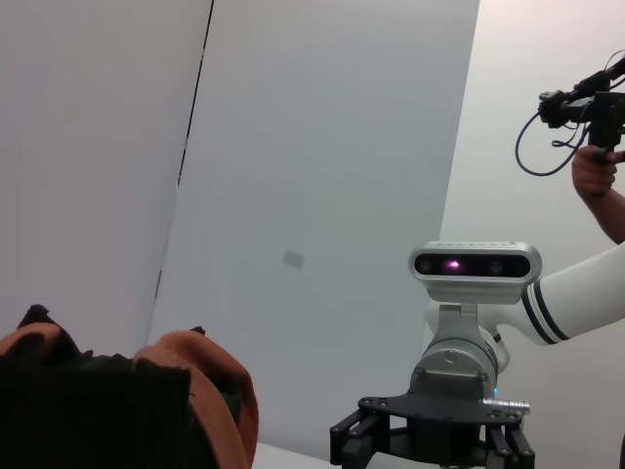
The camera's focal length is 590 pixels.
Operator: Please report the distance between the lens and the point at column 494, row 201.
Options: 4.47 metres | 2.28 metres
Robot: 2.28 metres
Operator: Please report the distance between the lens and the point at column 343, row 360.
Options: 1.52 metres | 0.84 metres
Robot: 0.84 metres
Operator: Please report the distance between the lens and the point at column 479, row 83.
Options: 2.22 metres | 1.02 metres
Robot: 2.22 metres
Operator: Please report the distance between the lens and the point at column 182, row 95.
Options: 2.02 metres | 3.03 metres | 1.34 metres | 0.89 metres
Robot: 0.89 metres
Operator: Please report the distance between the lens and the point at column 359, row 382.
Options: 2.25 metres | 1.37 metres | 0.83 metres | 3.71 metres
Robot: 0.83 metres
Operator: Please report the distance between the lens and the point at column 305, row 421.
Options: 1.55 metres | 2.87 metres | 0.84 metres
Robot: 0.84 metres
